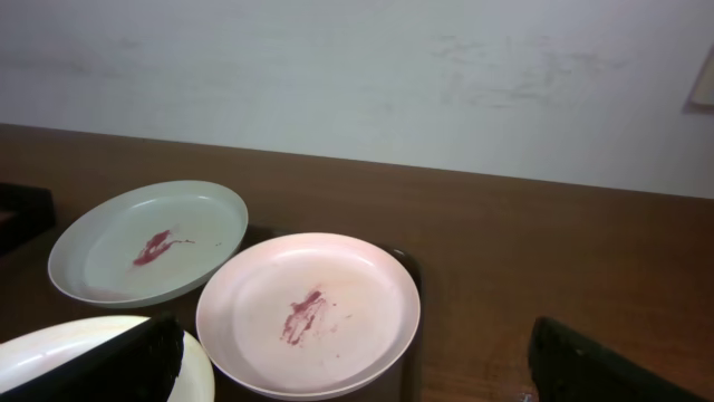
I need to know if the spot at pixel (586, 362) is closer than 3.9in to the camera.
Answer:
Yes
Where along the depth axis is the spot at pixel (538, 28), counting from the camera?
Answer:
50.4cm
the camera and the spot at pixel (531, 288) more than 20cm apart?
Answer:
Yes
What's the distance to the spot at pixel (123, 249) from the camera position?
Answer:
38.1cm
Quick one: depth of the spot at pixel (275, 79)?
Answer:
60.5cm
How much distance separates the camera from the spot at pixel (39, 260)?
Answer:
37.2cm
